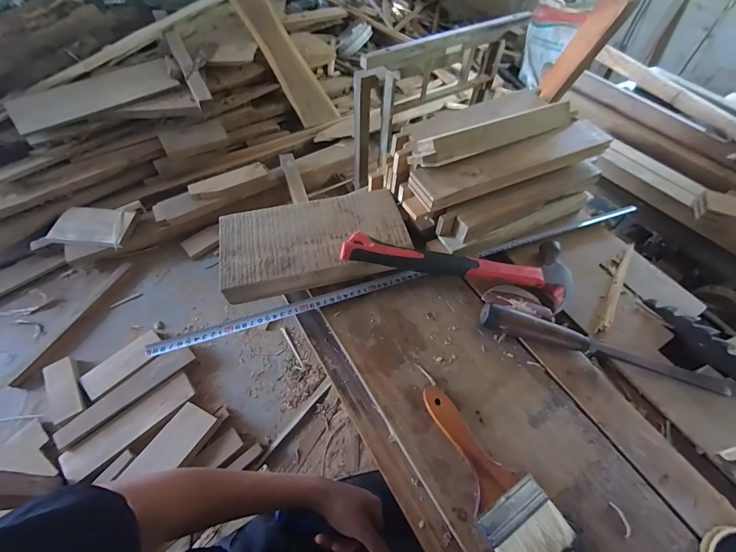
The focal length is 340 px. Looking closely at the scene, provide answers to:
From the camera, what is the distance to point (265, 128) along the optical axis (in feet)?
6.441

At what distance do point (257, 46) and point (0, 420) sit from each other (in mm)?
2083

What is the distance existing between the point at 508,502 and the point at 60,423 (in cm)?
144.2

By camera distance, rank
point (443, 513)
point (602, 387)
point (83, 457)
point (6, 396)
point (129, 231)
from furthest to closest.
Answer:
point (129, 231), point (6, 396), point (83, 457), point (602, 387), point (443, 513)

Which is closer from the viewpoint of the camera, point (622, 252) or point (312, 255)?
point (312, 255)

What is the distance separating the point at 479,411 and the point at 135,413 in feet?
4.169

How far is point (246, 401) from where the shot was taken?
1246mm

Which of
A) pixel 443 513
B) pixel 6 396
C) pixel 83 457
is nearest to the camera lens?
pixel 443 513

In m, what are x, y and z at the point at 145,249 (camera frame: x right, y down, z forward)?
(-1.041, -0.125, 1.576)

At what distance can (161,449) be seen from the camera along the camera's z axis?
1065 millimetres

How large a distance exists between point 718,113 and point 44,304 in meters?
2.389

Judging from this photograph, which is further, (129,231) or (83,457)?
(129,231)

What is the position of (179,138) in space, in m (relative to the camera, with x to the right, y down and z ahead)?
(-0.982, -0.717, 1.754)

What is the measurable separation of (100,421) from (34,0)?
2097 mm

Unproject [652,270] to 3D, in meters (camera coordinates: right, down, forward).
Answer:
(0.439, -0.009, 0.520)

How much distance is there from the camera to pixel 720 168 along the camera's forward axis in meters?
0.719

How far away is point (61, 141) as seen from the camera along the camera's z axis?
1.568 metres

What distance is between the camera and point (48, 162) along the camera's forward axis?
5.160 ft

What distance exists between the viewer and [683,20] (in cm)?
167.8

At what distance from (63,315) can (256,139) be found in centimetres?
127.0

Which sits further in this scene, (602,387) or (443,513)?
(602,387)

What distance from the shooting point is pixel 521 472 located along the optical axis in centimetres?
35.2

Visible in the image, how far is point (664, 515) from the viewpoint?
34.5 cm
